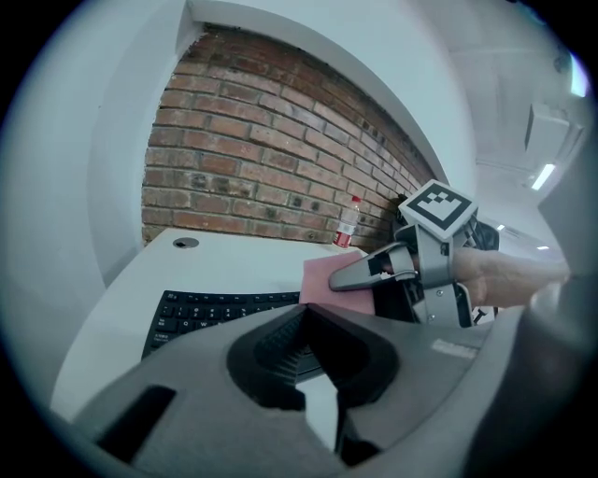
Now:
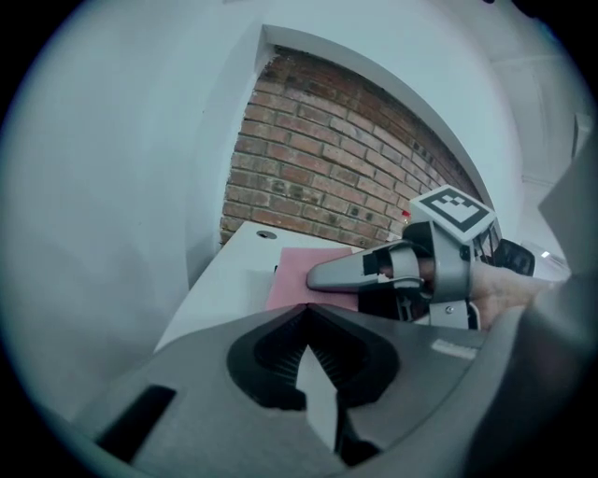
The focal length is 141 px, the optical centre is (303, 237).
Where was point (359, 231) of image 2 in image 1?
[305, 224]
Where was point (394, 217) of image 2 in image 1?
[345, 204]
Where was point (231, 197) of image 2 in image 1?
[148, 201]
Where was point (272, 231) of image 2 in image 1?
[195, 236]
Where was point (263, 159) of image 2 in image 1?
[179, 150]
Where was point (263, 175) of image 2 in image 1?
[179, 170]
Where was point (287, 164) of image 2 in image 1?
[207, 153]
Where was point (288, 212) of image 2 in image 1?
[215, 211]
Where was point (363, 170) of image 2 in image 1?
[303, 153]
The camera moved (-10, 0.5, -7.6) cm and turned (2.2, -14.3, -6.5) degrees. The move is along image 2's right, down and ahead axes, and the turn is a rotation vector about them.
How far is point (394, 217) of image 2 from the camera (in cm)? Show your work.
Same point in image 1: (345, 204)
Lens distortion: too large to triangulate
Depth ≈ 60.9 cm
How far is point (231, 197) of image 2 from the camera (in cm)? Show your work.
Same point in image 1: (148, 201)
Lens distortion: too large to triangulate
Depth ≈ 47.2 cm
